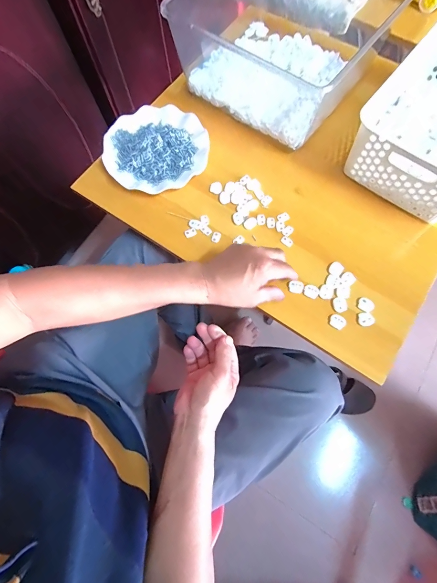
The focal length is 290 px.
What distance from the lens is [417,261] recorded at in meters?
0.452

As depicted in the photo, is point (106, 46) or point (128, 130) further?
point (106, 46)

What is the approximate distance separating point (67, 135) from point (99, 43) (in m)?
0.312

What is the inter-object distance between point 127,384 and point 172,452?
0.186 m

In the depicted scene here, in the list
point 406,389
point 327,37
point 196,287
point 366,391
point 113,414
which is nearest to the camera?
point 196,287

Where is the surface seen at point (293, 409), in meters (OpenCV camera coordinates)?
(0.101, 0.160, 0.386)

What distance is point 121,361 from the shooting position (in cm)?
50.4

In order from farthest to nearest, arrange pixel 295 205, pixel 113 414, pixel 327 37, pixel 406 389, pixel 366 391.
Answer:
pixel 406 389
pixel 366 391
pixel 327 37
pixel 295 205
pixel 113 414

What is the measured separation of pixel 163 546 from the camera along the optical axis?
308 mm

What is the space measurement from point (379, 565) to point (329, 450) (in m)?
0.273

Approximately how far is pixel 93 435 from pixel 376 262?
0.476 meters

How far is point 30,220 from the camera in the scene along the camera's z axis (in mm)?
853

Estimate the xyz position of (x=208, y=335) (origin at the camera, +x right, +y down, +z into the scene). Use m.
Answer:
(-0.014, 0.063, 0.408)

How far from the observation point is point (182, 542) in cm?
30.4

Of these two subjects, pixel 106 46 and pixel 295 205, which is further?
pixel 106 46

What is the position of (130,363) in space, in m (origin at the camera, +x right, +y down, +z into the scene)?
(-0.157, 0.129, 0.512)

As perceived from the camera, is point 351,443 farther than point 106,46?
Yes

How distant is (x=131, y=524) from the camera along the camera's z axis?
0.296m

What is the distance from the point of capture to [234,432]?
394mm

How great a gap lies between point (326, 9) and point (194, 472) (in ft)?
3.080

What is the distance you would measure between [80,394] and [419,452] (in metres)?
0.892

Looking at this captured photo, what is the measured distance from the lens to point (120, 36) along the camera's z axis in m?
0.671

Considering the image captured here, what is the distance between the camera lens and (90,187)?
1.643 ft
